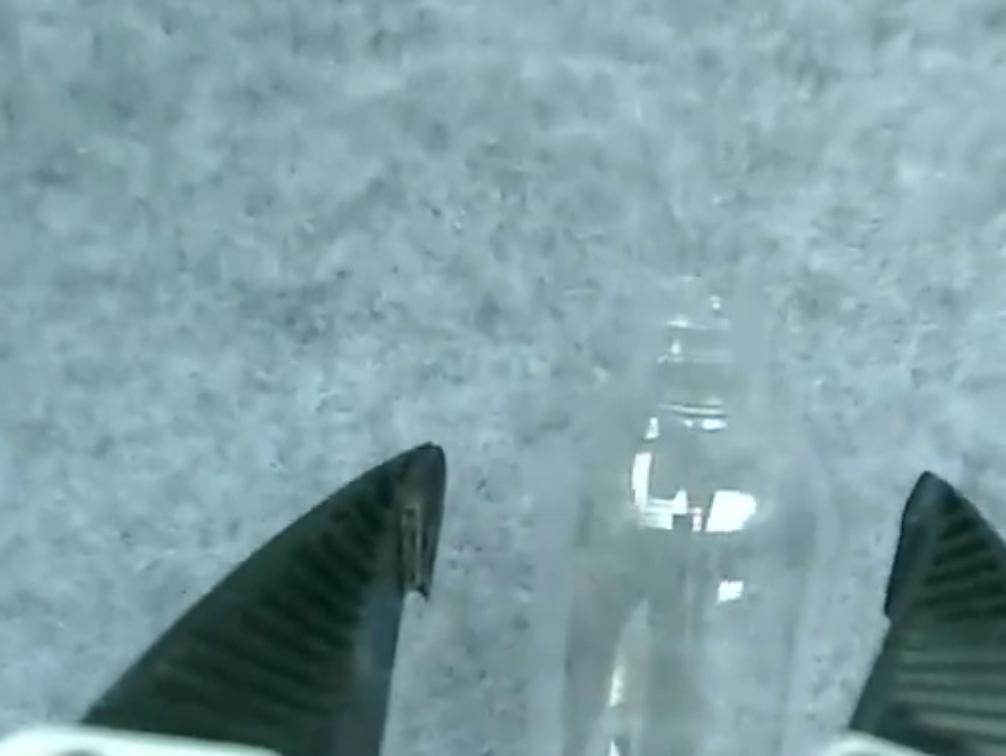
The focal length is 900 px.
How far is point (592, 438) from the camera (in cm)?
14.6
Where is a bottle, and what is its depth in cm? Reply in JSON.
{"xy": [688, 540], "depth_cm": 15.2}
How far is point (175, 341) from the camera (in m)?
0.140
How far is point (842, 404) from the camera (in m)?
0.145
